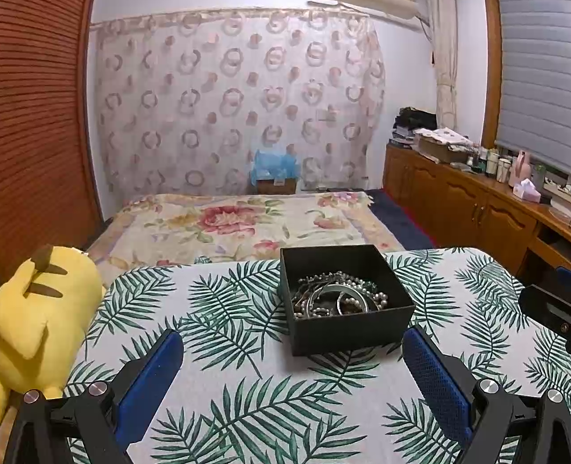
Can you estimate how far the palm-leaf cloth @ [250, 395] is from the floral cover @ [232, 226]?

roughly 99.8 cm

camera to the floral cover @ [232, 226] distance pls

roughly 118.2 cm

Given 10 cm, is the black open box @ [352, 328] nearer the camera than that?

no

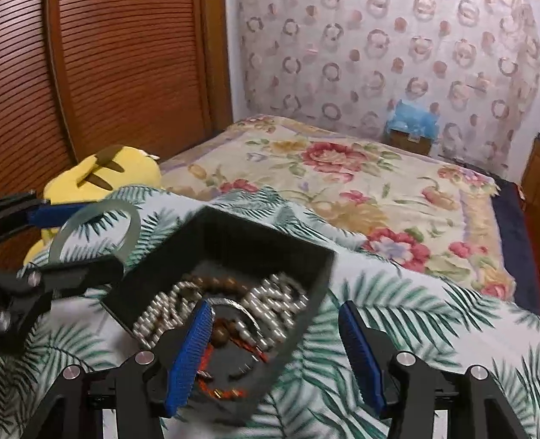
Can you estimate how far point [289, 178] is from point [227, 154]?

roughly 29.1 cm

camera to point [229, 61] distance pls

roughly 191.6 cm

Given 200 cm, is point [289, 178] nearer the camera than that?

yes

